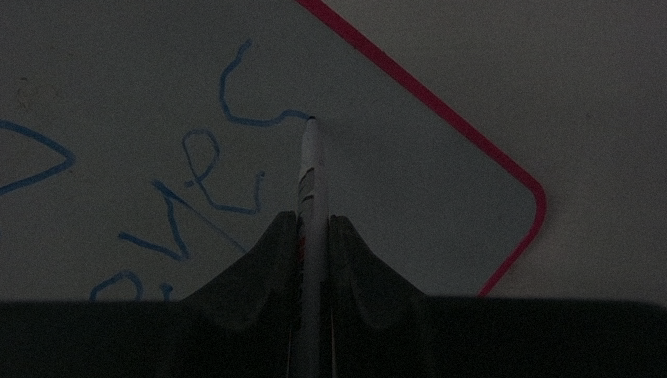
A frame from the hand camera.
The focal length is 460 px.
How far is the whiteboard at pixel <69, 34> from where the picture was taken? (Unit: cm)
About 13.4 cm

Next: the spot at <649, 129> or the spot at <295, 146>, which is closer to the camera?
The spot at <295, 146>

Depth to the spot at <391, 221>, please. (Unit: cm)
About 18.7 cm

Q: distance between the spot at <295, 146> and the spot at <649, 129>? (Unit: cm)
About 19.7 cm

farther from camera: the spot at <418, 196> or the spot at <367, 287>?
The spot at <418, 196>

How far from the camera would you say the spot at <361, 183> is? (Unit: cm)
About 18.3 cm

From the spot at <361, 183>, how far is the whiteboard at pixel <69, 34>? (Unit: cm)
About 11.4 cm

